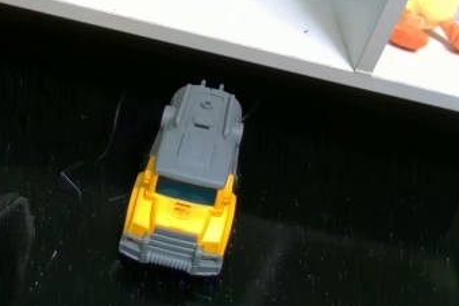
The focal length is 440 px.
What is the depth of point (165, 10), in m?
0.309
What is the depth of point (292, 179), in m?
0.330
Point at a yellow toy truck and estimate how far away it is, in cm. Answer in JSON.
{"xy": [184, 198], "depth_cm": 22.6}
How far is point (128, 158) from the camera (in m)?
0.313
